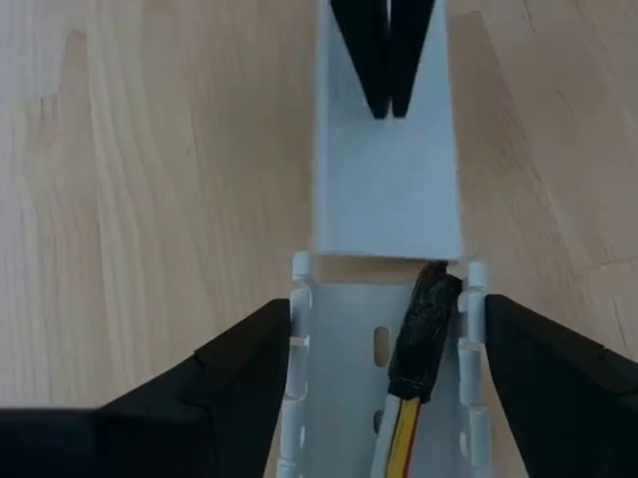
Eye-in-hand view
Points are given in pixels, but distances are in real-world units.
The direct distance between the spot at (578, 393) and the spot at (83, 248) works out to 17.5 cm.
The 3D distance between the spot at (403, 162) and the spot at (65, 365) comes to 14.3 cm.
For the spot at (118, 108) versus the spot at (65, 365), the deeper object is the spot at (118, 108).
